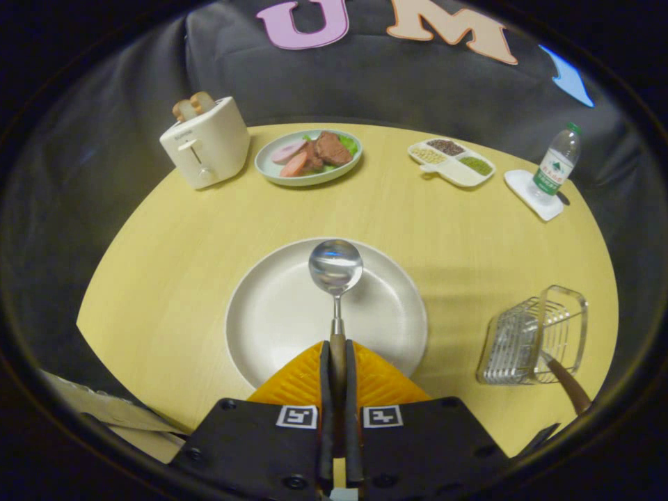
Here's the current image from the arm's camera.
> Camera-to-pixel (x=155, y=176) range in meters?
0.689
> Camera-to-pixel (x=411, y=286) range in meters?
0.232
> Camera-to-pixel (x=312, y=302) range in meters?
0.257
